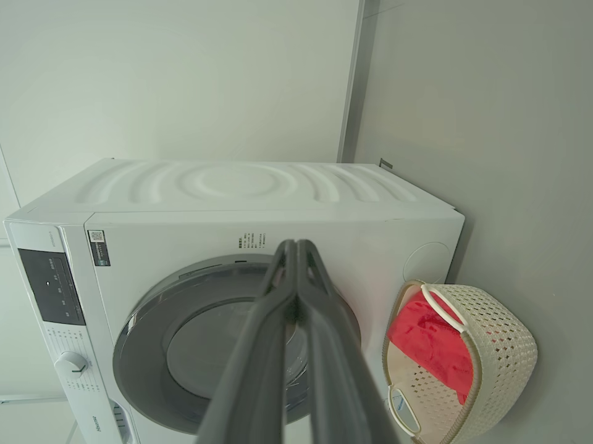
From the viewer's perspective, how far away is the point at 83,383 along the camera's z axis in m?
0.536

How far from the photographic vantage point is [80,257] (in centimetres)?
44.5

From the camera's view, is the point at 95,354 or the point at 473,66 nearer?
the point at 95,354

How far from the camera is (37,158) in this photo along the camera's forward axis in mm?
934

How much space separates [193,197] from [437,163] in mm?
537

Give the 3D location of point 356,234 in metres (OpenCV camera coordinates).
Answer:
(0.103, 0.022, 0.524)

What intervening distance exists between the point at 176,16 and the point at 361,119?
0.627 m

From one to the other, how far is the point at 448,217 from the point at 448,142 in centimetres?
22.0

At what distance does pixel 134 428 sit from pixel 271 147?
87.5 centimetres

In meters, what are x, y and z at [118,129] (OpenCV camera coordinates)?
(-0.559, -0.291, 0.945)

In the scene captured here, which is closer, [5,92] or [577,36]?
[577,36]

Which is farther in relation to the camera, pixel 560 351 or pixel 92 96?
pixel 92 96

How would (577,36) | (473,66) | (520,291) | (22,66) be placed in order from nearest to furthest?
1. (577,36)
2. (520,291)
3. (473,66)
4. (22,66)

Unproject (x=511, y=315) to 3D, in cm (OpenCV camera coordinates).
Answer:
(34.8, 15.1, 48.2)

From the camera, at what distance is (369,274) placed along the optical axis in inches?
21.90

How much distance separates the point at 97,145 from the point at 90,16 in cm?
35.2

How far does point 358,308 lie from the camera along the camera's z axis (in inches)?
22.85

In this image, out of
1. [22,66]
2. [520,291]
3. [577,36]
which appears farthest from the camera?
[22,66]

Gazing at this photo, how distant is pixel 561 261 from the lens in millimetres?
443

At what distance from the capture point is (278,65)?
3.116 feet

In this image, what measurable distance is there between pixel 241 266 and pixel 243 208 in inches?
3.91

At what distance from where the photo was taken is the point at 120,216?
460mm

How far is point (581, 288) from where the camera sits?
409mm
